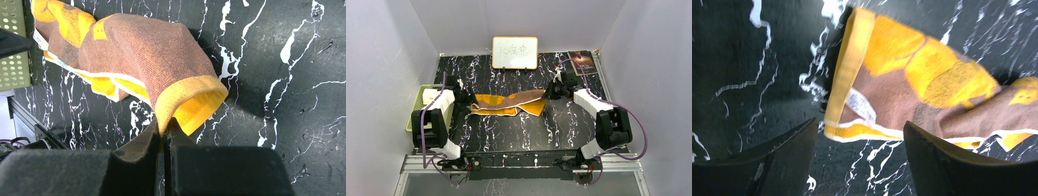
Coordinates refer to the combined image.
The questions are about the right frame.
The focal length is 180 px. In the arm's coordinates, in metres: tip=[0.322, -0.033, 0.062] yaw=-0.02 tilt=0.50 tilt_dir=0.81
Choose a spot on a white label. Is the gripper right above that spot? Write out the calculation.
White label: at (863, 106)
Going straight down, the gripper lands at: (850, 107)
Error right in the picture ≈ 0.013 m
Error up in the picture ≈ -0.002 m
Picture right, in the arm's axes = (cos(yaw), sin(yaw)) = (cos(-0.02), sin(-0.02)) = (1.000, -0.020)
Picture up, in the arm's axes = (-sin(yaw), cos(yaw)) = (0.020, 1.000)
Move = error right × picture right + error up × picture up = 0.013 × (1.000, -0.020) + (-0.002) × (0.020, 1.000) = (0.013, -0.002) m
Target = tip + move = (0.322, -0.033) + (0.013, -0.002) = (0.335, -0.035) m
Distance to move = √(0.013² + (-0.002)²) = 0.013 m
Lined up (within 0.02 m)? 0.013 < 0.02, so yes
